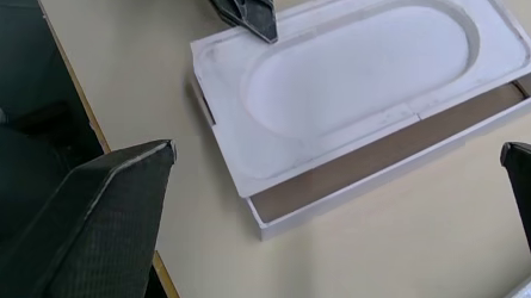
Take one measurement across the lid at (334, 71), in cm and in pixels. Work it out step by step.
True size ≈ 16.7 cm
Edge pixels: (214, 122), (500, 2)
Apparent size = √((500 - 214)² + (122 - 2)²) = 310 px
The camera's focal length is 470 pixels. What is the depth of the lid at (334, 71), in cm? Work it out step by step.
Depth = focal length · true size / apparent size = 470 · 16.7 / 310 = 25.3 cm
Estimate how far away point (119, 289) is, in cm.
7.1
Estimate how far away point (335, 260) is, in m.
0.224
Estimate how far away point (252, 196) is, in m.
0.233
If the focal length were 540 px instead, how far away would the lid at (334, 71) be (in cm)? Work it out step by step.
Depth = focal length · true size / apparent size = 540 · 16.7 / 310 = 29.1 cm
